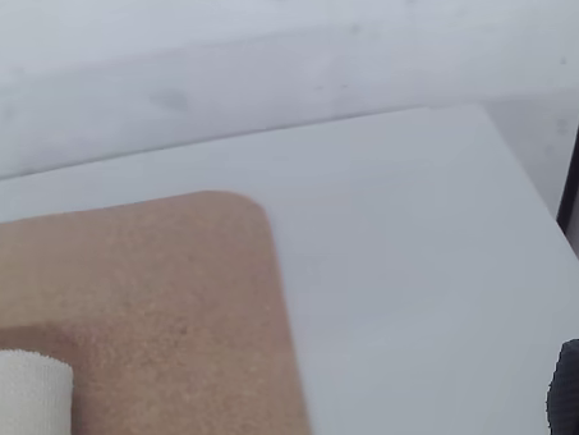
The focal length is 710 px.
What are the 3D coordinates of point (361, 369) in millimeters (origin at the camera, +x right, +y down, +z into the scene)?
(38, 79, 362)

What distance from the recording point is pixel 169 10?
0.644 meters

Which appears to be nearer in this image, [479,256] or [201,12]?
[479,256]

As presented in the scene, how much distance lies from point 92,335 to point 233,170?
15.9cm

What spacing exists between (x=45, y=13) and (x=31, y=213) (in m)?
0.248

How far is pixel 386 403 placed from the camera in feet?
1.130

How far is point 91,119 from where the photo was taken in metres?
0.718

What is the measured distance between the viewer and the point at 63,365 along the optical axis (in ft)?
1.111

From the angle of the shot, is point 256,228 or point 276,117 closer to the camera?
point 256,228

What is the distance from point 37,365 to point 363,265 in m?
0.196

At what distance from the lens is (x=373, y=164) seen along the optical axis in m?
0.480

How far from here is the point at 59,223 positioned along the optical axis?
456 millimetres

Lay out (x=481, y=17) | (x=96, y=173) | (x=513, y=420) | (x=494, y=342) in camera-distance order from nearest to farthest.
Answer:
(x=513, y=420) < (x=494, y=342) < (x=96, y=173) < (x=481, y=17)

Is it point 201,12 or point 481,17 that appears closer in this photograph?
point 201,12

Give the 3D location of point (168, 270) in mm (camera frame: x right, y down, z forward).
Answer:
(-73, 32, 419)

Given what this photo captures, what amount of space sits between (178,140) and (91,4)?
0.643ft

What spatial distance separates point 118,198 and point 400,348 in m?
0.221

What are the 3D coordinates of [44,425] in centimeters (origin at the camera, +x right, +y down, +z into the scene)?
(-11.6, 10.0, 30.5)

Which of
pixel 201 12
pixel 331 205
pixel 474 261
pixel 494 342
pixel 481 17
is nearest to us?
pixel 494 342

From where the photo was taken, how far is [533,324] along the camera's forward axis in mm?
372

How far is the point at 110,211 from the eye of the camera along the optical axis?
46.1 centimetres

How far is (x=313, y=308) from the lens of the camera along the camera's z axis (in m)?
0.393

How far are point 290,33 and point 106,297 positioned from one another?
0.384 metres
